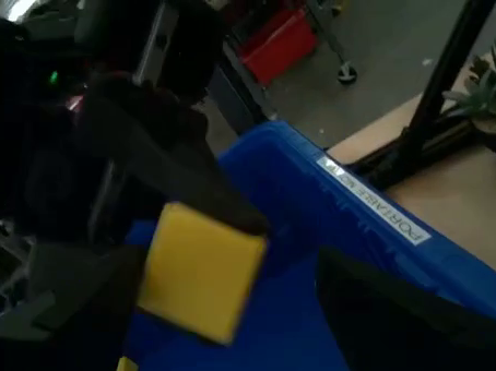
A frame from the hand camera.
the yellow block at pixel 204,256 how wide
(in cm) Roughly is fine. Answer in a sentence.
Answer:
The yellow block at pixel 204,256 measures 3 cm across.
